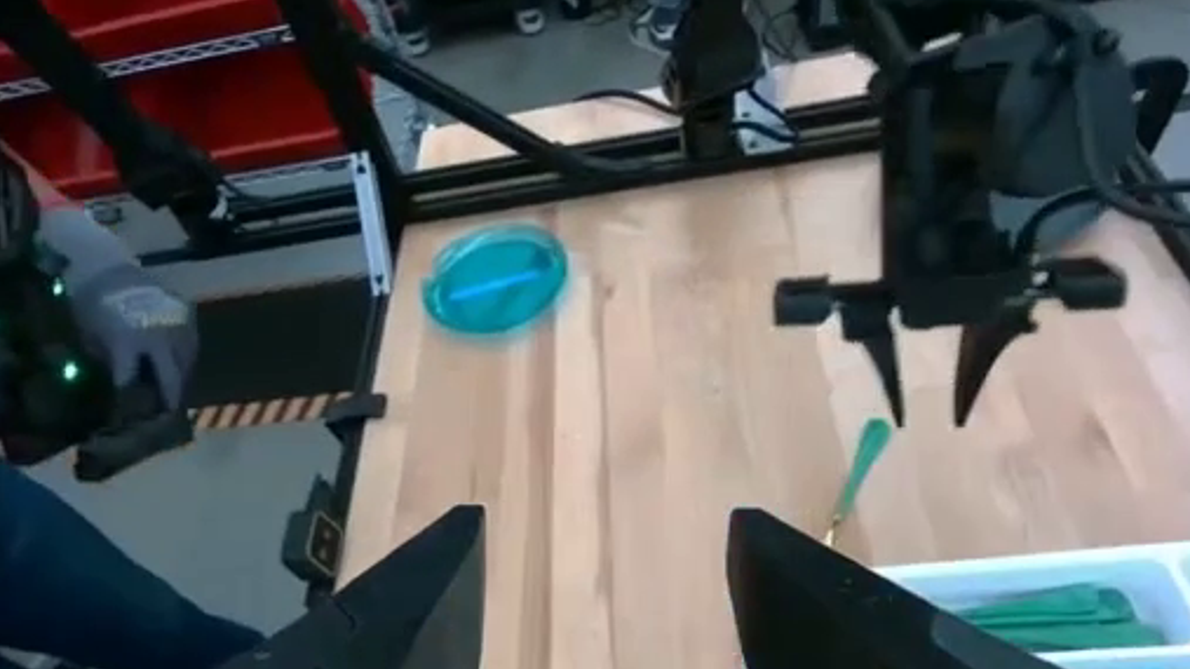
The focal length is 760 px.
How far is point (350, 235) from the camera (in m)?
0.923
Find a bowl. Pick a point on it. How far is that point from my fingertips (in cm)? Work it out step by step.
Where the fingertips would meet: pixel (611, 531), depth ≈ 10.9 cm
Bowl: pixel (496, 275), depth ≈ 81.7 cm
Ahead = object depth - fingertip depth = 81.7 - 10.9 = 70.8 cm
Right of the fingertips ≈ -5.4 cm
Down from the fingertips ≈ -15.4 cm
Distance = √(ahead² + right² + down²) = √(70.8² + (-5.4)² + (-15.4)²) = 72.7 cm
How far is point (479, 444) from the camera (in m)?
0.688
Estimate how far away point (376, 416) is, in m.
0.734
